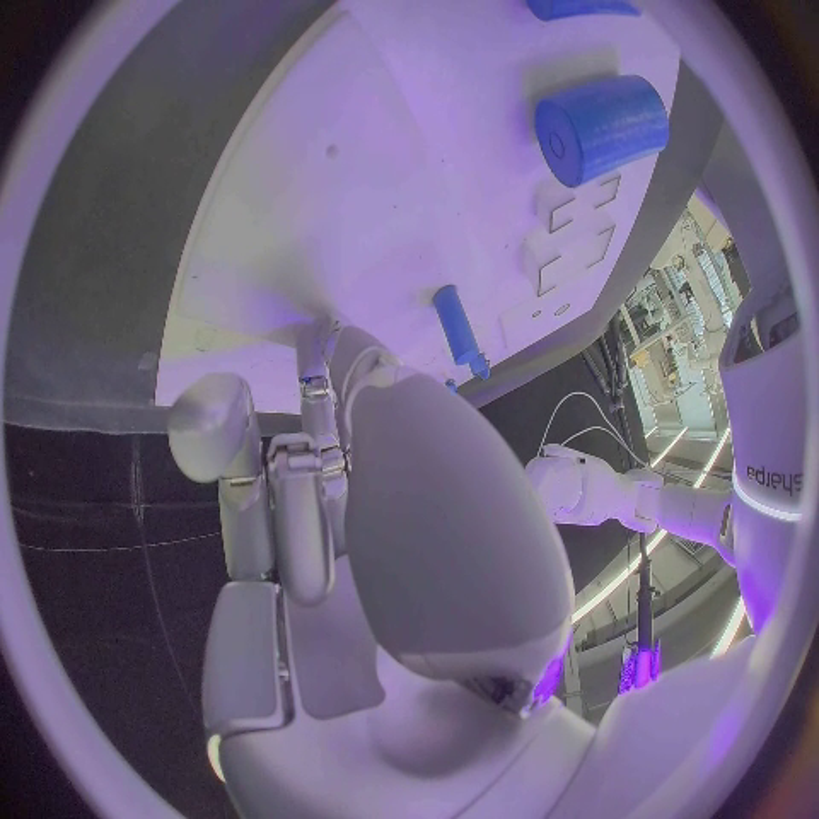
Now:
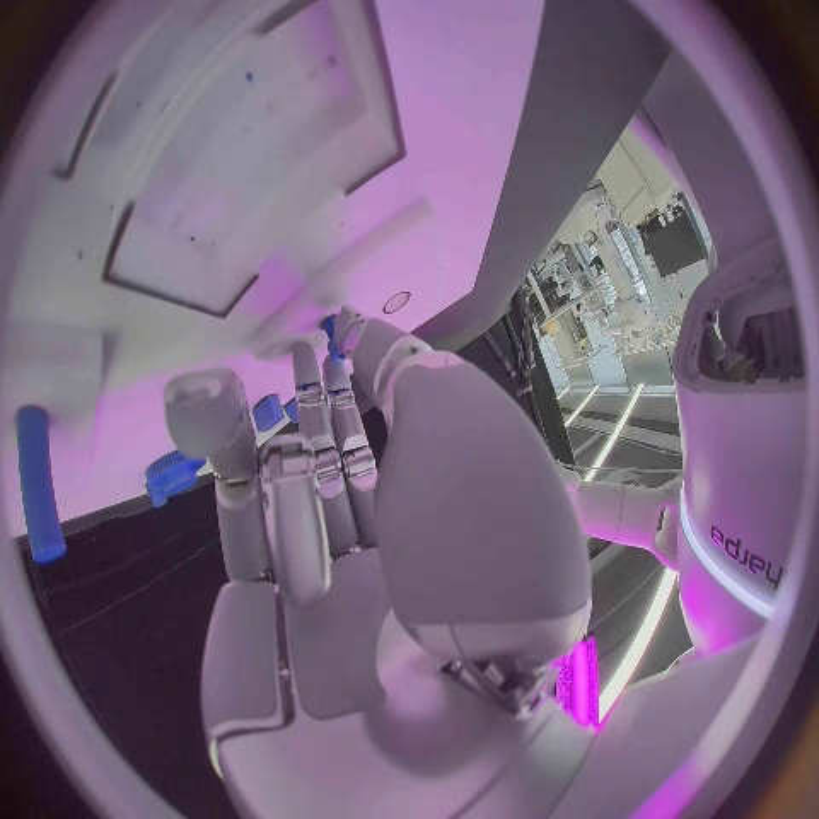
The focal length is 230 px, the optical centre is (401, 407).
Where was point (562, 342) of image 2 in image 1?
[651, 375]
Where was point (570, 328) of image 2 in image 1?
[660, 360]
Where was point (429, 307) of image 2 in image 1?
[566, 318]
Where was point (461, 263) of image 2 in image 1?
[591, 292]
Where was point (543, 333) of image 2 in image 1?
[632, 364]
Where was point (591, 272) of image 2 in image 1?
[681, 299]
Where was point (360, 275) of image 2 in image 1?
[556, 292]
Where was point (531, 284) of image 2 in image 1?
[622, 311]
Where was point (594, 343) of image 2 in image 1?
[684, 379]
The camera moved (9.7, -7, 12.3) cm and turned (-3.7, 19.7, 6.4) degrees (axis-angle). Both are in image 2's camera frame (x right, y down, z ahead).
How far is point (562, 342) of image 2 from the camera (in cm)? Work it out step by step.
Same point in image 1: (651, 375)
Lens distortion: too large to triangulate
Depth by eye: about 280.5 cm
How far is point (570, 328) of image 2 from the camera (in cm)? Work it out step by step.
Same point in image 1: (660, 360)
Lens distortion: too large to triangulate
Depth by eye: about 269.0 cm
